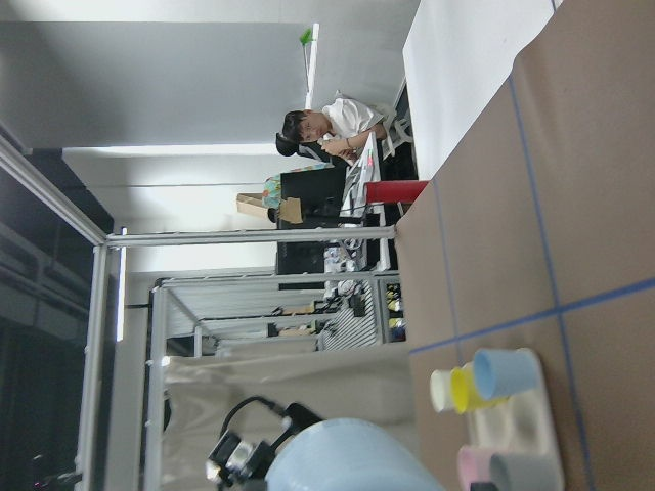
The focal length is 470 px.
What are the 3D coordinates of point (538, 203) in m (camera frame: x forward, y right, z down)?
(0.732, 0.325, -0.063)

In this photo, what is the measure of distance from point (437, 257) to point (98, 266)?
3.221ft

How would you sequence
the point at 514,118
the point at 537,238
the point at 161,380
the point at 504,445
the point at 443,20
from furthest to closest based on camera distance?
the point at 161,380 > the point at 443,20 > the point at 504,445 > the point at 514,118 > the point at 537,238

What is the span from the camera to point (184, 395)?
6.241ft

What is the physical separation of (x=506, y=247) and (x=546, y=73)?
294mm

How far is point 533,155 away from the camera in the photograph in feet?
2.426

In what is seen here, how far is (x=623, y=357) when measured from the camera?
56.5 cm

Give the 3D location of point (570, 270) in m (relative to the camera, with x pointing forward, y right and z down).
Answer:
(0.661, 0.338, 0.037)

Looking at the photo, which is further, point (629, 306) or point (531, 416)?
point (531, 416)

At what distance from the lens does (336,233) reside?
151.2 cm

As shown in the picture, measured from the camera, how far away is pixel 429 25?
1.464m

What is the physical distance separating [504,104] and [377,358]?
4.538 feet

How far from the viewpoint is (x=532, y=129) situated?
740 mm

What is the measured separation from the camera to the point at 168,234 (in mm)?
1472

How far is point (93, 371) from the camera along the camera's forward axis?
1330 mm

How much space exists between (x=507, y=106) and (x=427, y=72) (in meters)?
0.747

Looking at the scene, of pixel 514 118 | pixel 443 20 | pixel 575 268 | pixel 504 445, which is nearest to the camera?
pixel 575 268

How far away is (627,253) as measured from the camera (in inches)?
21.78

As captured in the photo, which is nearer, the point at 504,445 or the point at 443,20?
the point at 504,445

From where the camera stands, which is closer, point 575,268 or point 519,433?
point 575,268

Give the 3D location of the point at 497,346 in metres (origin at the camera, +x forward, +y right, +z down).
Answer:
(0.883, 0.316, 0.191)

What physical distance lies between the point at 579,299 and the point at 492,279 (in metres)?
0.251

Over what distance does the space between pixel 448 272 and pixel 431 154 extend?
50.9cm
